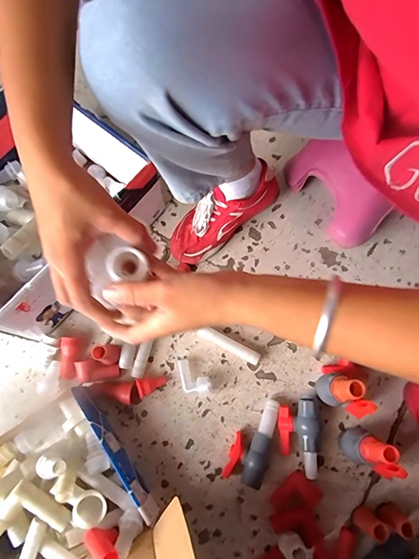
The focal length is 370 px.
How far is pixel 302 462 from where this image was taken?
23.91 inches

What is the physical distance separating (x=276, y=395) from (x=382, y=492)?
222 millimetres

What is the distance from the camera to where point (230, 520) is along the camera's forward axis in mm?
590

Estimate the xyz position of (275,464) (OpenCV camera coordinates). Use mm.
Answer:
(110, 308, 610)

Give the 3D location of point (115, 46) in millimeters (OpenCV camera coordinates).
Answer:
(-65, -162, 255)

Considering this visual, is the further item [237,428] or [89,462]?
[237,428]

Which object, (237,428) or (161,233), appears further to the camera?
(161,233)

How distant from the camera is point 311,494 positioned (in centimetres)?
57.1

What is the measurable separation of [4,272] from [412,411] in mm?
710

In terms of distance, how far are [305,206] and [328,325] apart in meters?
0.536

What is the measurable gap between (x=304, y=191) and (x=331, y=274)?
0.603 ft

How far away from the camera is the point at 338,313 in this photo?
0.856 ft

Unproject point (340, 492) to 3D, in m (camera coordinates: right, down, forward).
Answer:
(0.220, 0.357, 0.616)

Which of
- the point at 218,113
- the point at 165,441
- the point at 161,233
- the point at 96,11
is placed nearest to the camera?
the point at 96,11

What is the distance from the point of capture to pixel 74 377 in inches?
25.08

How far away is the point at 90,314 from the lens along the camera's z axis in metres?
0.323

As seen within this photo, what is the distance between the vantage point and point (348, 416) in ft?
2.069

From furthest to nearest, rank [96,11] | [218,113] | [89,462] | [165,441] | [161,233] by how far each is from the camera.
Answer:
[161,233], [165,441], [89,462], [218,113], [96,11]

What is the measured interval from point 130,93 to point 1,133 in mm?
519

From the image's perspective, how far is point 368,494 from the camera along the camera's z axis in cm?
59.7

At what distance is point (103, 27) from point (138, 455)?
59.8 cm

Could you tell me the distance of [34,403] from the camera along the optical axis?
2.099 ft

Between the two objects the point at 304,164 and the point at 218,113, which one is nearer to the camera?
the point at 218,113
